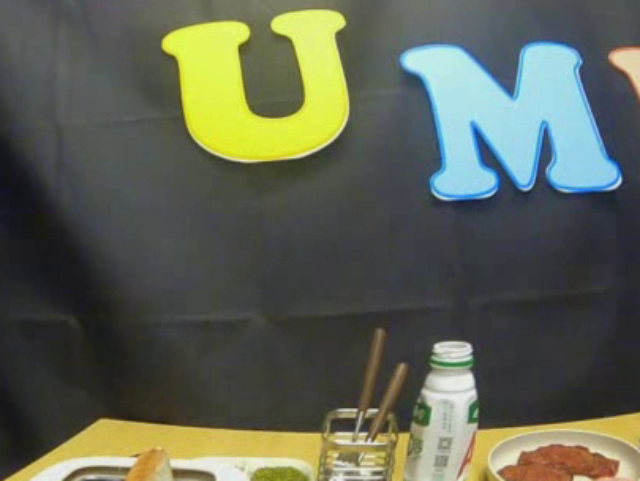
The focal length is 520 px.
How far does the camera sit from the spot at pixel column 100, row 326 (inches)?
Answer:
I'd estimate 31.9 in.
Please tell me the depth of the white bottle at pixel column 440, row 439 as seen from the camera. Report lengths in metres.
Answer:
It's roughly 0.436 m from the lens.
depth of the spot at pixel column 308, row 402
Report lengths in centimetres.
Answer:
I'd say 80.9 cm.
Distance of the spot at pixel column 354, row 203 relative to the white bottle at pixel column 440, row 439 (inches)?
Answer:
It's about 19.2 in.
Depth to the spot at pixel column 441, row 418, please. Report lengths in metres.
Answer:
It's roughly 0.439 m from the lens.
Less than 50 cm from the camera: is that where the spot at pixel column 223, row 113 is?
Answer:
no
